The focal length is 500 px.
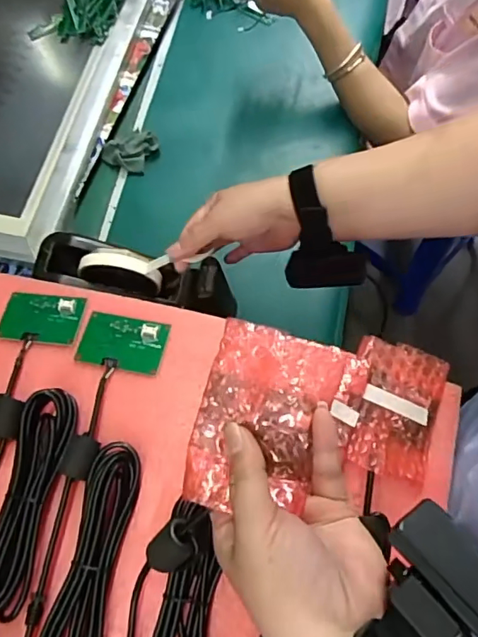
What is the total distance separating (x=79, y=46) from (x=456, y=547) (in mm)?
748

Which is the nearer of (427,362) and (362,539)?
(362,539)

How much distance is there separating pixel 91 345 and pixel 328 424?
21.6 cm

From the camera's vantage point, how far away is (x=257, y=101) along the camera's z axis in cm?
70.4

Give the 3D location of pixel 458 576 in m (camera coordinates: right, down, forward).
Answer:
(0.091, 0.107, 0.209)

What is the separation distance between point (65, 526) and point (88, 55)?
0.635 m

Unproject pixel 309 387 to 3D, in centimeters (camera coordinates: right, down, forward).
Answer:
(3.9, 3.8, 27.8)

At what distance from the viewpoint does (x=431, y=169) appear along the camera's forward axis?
0.381 m

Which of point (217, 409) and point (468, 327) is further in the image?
point (468, 327)

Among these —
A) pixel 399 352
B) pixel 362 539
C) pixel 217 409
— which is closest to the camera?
pixel 362 539

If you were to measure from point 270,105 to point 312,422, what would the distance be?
0.562m

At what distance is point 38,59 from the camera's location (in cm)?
70.1

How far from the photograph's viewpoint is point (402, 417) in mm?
378

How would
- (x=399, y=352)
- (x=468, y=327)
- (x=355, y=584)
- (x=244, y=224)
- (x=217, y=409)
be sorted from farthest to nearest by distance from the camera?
(x=468, y=327) > (x=244, y=224) > (x=399, y=352) > (x=217, y=409) > (x=355, y=584)

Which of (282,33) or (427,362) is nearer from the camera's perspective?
(427,362)

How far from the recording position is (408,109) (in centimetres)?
66.9

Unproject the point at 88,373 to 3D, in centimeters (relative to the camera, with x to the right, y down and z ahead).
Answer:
(-11.8, 4.3, 39.5)

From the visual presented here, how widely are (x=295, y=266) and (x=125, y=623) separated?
1.009ft

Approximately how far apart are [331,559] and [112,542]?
6.79 inches

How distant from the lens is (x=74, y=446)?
363mm

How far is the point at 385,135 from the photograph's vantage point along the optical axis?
0.698 meters

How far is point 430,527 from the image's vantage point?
224mm

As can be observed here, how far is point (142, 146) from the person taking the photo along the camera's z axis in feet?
2.165
